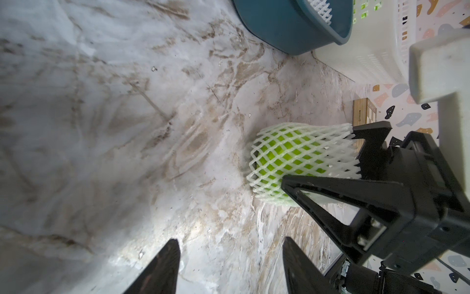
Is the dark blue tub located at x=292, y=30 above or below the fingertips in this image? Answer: above
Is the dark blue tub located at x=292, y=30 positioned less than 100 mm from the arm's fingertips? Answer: no
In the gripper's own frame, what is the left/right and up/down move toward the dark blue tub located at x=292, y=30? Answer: 60 mm right; 116 mm up
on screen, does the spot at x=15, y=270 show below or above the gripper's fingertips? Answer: below
